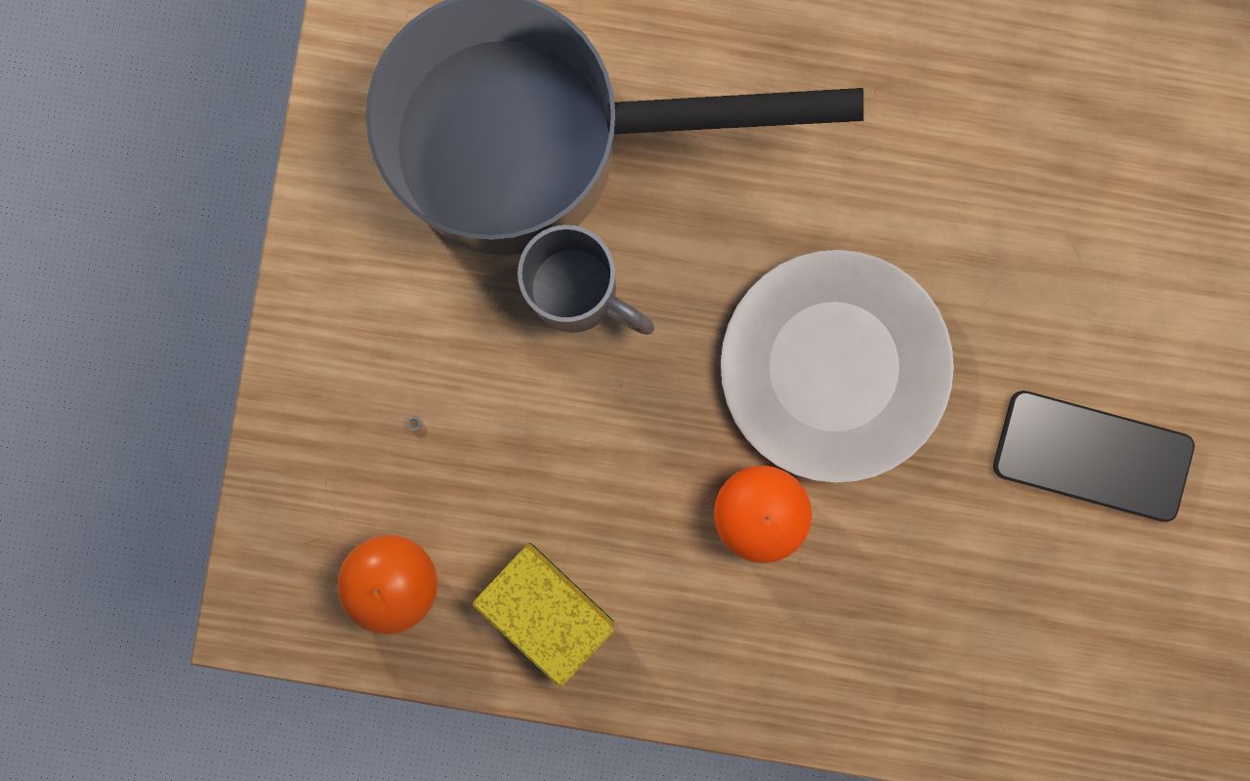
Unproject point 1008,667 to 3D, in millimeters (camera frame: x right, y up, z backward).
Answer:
(287, -208, -921)

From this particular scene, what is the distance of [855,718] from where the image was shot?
92.0 centimetres

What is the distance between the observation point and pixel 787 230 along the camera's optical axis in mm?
929

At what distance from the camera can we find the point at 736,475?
0.88 meters

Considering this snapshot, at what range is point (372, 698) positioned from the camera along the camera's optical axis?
6.027ft

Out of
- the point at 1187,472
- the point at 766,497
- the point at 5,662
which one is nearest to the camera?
the point at 766,497

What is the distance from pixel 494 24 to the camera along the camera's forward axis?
0.89 m

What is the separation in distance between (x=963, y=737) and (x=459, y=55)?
0.64 m

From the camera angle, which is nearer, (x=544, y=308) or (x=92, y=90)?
(x=544, y=308)

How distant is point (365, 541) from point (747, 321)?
0.32 meters

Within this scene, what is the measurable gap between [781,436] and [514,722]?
107.0 centimetres

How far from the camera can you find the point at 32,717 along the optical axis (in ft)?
6.03

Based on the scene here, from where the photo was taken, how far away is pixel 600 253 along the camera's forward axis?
0.88m

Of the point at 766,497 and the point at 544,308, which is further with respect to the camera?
the point at 544,308

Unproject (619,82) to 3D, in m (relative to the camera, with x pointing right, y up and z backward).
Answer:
(-0.004, 0.234, -0.932)

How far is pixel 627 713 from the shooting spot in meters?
0.92

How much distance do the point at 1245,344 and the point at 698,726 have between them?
0.50 metres
